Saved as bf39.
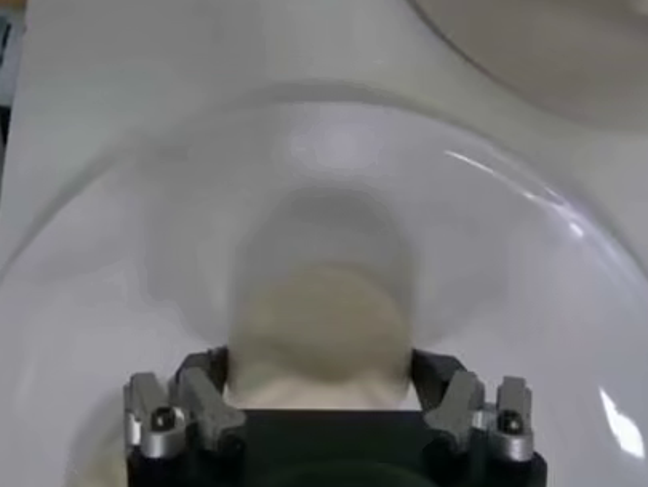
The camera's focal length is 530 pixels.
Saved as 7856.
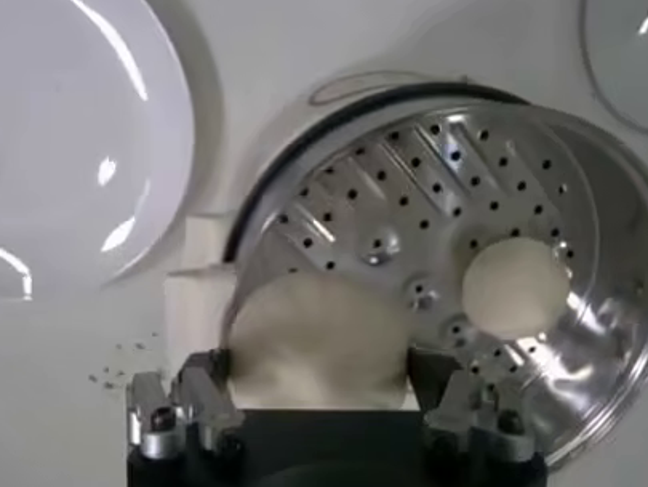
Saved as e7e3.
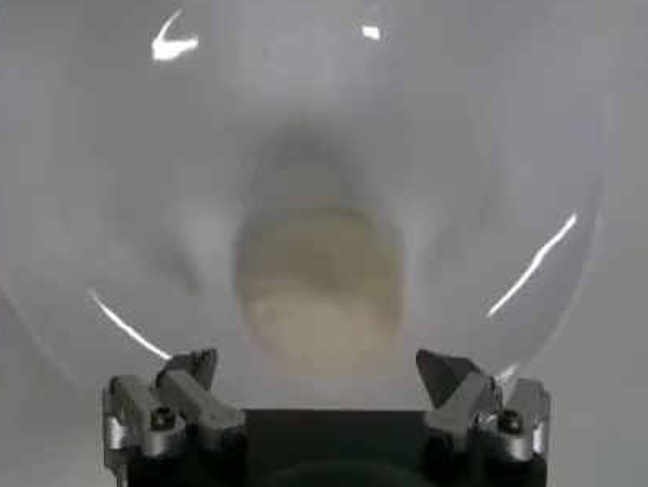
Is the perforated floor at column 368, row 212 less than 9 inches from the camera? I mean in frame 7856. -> nope
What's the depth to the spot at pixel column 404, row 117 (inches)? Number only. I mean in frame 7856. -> 12.9
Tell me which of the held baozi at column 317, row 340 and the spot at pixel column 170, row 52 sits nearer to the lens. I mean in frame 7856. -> held baozi at column 317, row 340
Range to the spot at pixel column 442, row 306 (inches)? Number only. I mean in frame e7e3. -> 11.3
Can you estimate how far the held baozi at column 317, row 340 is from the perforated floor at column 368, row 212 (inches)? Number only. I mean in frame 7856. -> 6.3
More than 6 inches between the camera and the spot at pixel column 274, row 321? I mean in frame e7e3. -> yep
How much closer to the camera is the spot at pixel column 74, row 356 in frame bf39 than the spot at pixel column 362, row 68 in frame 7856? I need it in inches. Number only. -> 9.8
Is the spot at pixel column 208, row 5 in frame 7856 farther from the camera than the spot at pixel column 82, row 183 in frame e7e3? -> yep
